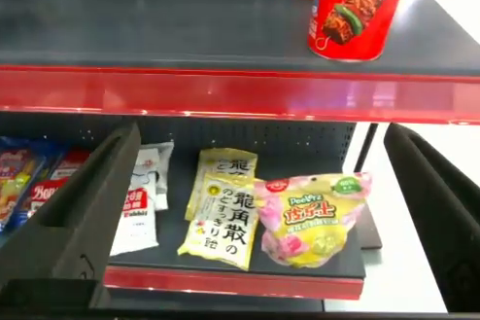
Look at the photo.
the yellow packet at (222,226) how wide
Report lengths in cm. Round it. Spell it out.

twelve centimetres

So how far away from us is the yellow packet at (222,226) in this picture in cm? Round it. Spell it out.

sixty-one centimetres

